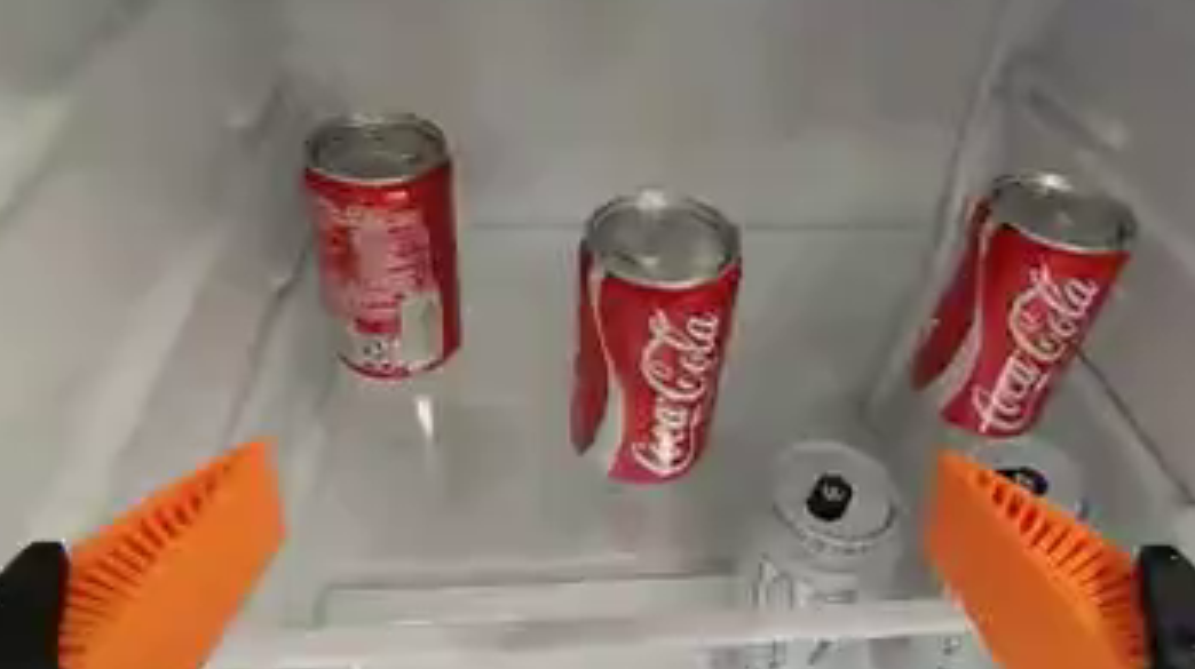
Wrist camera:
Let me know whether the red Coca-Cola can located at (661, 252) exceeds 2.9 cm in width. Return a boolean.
true
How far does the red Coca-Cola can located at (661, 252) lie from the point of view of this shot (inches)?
10.9
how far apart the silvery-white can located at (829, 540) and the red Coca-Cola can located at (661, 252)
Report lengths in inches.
5.7
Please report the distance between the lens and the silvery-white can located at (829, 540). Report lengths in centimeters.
33.0
